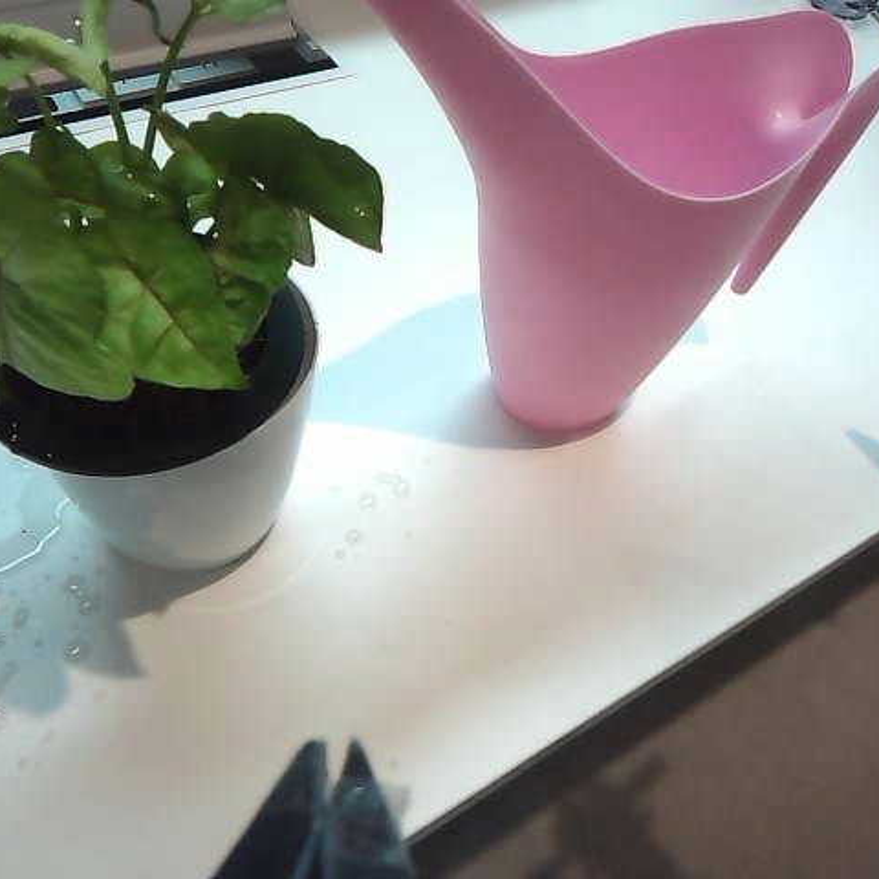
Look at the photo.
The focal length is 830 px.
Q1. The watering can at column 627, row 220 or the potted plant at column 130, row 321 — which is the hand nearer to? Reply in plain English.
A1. That's the potted plant.

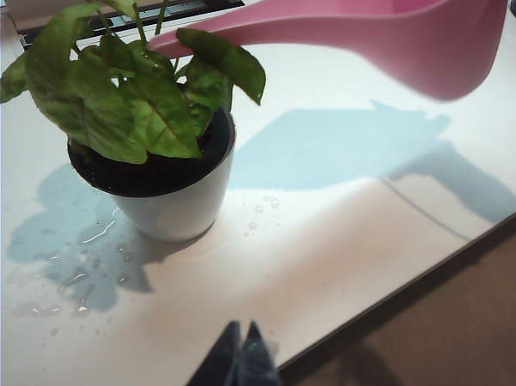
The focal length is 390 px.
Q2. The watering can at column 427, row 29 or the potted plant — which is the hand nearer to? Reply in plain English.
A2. That's the potted plant.

